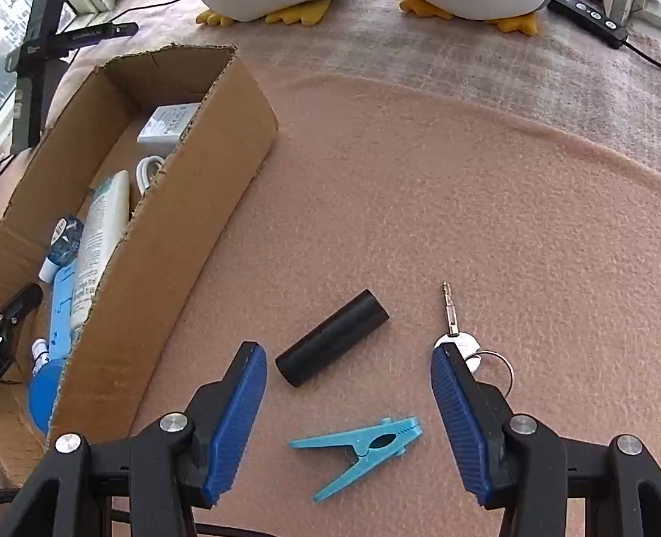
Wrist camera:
Q: how much behind the point at 192,461 is the key seen at 453,318
Report lengths in m. Round it. Digits only.
A: 0.09
Q: how far away is the black cylinder seen at 334,337 from the camera in this shot
Report lengths in m. Round it. Digits only.
A: 0.16
Q: What distance separates the peg seen at 361,446 from the camera in m? Round it. Digits only.
A: 0.14
Q: I need to know: is the point at 258,263 over 0.12 m from the camera?
A: Yes.
Q: From the camera's point of view, is the point at 226,454 or the point at 418,489 farther away?
A: point at 418,489
Q: The point at 398,356 nearer to the lens than the point at 395,149?
A: Yes.
Q: Estimate how far from the lens the point at 263,309 is. Report lengths in m. Round it. Digits only.
A: 0.18
